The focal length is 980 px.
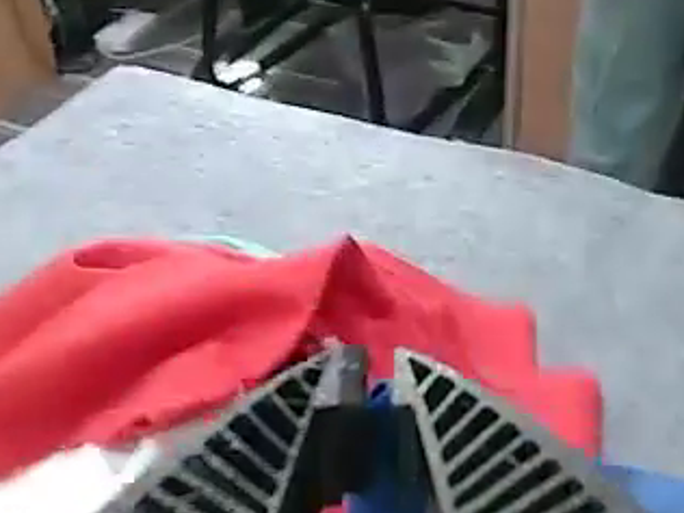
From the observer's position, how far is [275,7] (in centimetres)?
235.8

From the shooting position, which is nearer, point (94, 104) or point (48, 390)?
point (48, 390)

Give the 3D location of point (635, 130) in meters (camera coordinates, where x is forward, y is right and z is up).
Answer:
(1.122, 0.342, 0.146)

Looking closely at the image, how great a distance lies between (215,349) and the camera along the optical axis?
0.380 metres

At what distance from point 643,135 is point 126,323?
87.3cm

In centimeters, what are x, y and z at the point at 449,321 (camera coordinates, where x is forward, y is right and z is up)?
(47.1, 5.1, -3.1)

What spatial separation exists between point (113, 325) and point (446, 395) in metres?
0.280

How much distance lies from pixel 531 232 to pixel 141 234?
22.6 centimetres

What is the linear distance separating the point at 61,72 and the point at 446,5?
3.112 feet

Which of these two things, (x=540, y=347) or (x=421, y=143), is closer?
(x=540, y=347)

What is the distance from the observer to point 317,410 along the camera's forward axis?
0.119 m

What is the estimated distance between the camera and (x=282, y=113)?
68.2cm

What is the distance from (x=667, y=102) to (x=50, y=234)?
30.12 inches

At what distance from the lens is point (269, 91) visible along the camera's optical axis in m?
2.187

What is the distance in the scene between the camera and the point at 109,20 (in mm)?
2585

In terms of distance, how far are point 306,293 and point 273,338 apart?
0.021 meters

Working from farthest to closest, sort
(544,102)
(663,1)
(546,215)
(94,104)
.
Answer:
1. (544,102)
2. (663,1)
3. (94,104)
4. (546,215)

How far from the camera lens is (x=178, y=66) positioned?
2376 millimetres

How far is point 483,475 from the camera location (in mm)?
102

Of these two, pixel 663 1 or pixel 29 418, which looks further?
pixel 663 1

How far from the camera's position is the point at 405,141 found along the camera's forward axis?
65.0cm

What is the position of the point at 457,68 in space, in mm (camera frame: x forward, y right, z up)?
(2227, 265, 432)

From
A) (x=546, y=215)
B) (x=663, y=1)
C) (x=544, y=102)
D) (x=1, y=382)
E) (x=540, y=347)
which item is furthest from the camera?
(x=544, y=102)
